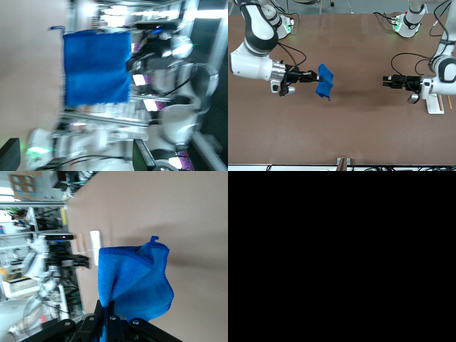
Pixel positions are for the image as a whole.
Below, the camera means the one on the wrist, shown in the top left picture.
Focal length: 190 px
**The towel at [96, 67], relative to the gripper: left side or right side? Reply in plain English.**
Right, I think.

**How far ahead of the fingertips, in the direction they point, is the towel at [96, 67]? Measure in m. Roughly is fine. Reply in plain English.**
0.26 m.

